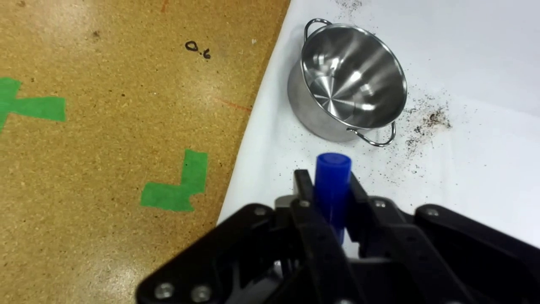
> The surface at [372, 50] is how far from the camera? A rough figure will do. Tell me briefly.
Estimated at 0.35 m.
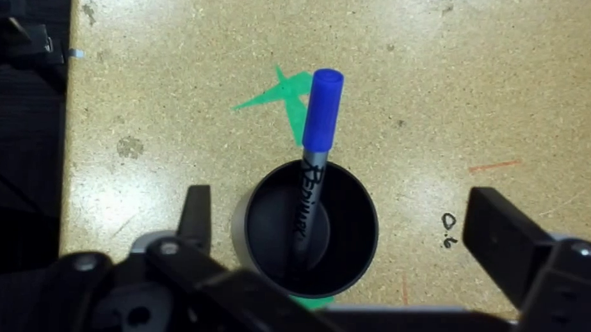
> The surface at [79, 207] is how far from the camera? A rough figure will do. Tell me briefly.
Estimated at 0.34 m.
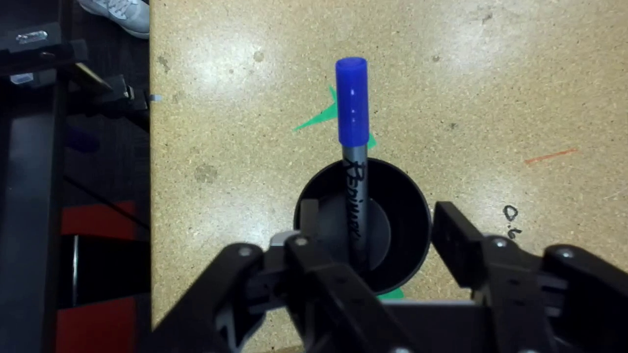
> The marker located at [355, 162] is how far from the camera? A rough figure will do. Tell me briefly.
Estimated at 0.18 m.
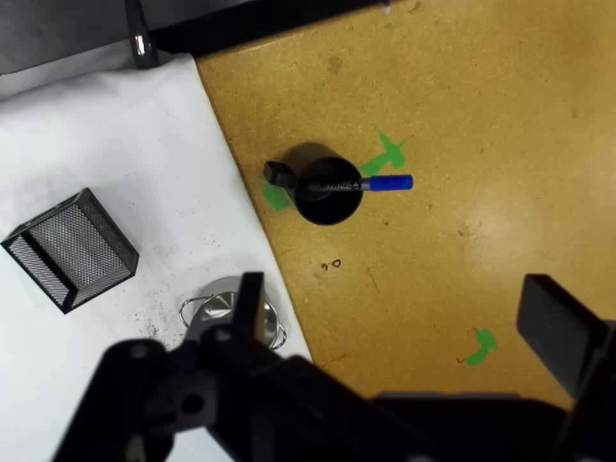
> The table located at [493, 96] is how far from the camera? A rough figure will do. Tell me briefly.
Estimated at 0.66 m.
